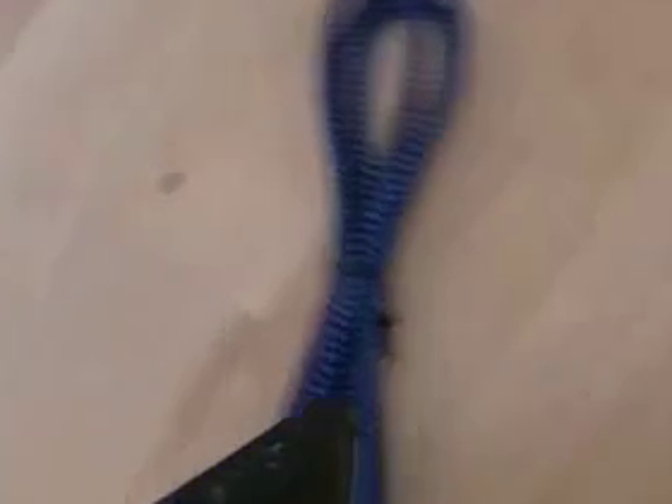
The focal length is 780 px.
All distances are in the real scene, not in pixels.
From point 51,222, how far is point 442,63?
0.10 m

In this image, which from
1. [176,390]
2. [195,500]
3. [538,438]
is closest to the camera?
[195,500]

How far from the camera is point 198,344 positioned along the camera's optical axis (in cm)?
17.8

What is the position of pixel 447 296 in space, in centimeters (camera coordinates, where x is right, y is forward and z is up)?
(2.4, 16.6, -1.0)

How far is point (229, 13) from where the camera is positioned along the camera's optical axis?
19.5 cm

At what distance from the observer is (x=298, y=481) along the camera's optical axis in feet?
0.27

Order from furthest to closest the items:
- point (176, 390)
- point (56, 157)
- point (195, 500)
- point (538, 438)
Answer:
point (56, 157) → point (176, 390) → point (538, 438) → point (195, 500)

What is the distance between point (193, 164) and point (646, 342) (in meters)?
0.11

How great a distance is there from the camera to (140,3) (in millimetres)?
202

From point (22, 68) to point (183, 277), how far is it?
0.07m

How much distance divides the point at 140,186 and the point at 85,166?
0.01 m

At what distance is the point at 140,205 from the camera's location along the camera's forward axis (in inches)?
7.44

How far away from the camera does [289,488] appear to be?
3.09 inches

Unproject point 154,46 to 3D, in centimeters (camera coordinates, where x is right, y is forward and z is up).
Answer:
(-4.2, 19.8, 4.9)

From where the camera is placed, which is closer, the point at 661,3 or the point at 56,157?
the point at 661,3

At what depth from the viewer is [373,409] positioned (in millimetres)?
164

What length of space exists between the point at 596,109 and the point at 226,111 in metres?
0.09

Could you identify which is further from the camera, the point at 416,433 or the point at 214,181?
the point at 214,181

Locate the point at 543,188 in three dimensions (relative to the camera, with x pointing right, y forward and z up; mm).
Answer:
(45, 166, 14)

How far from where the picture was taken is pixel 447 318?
0.17 metres

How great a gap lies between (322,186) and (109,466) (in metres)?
0.08

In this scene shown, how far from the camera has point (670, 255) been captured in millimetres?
156

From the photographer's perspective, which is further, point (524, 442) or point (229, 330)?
point (229, 330)
